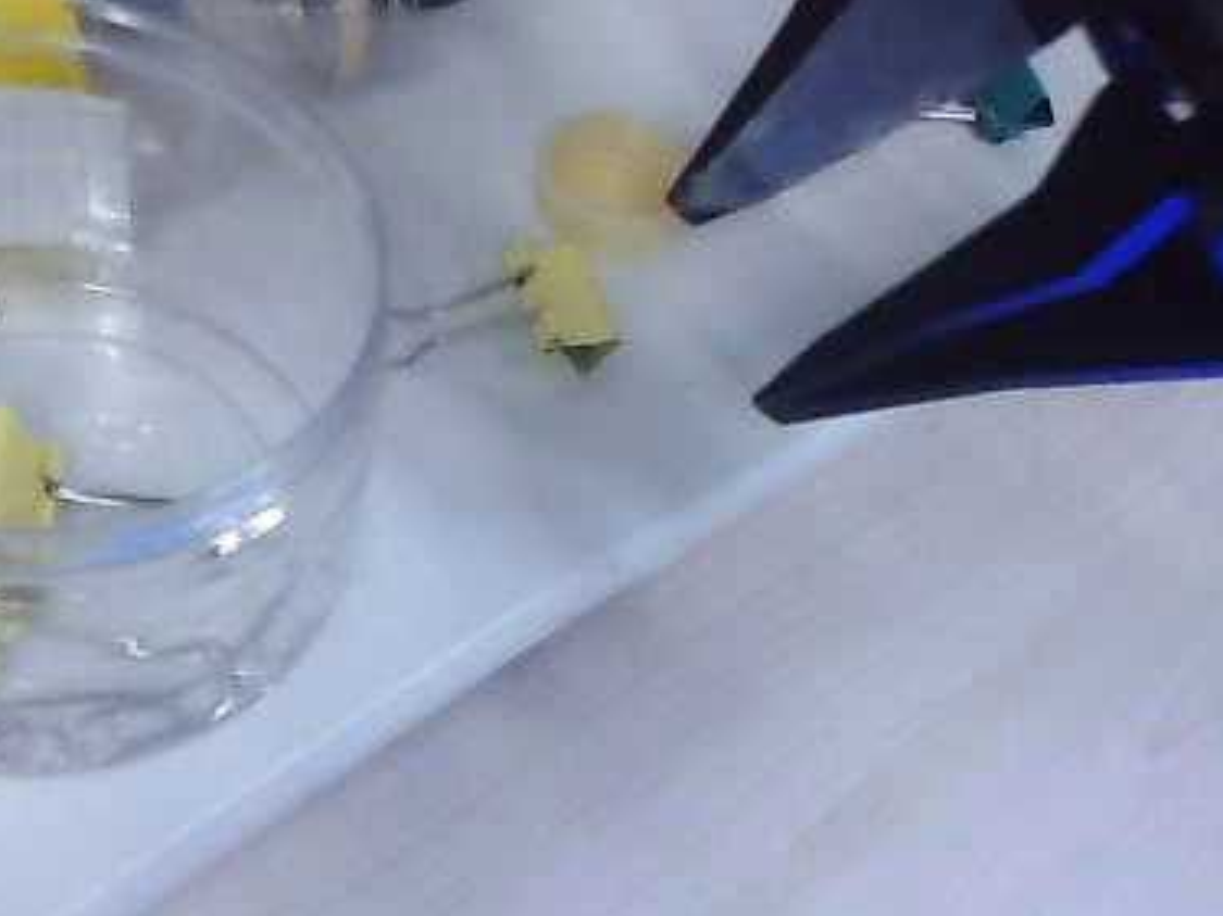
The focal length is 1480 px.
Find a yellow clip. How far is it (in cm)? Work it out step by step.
Position in the image: (559, 288)
Edges: (541, 245), (589, 366)
Size in pixels = √((589 - 541)² + (366 - 245)²) = 130 px
True size ≈ 2.7 cm
Distance from the camera = focal length · true size / size in pixels = 1480 · 2.7 / 130 = 30.7 cm
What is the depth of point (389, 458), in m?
0.274
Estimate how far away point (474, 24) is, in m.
0.339
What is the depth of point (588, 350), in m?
0.291
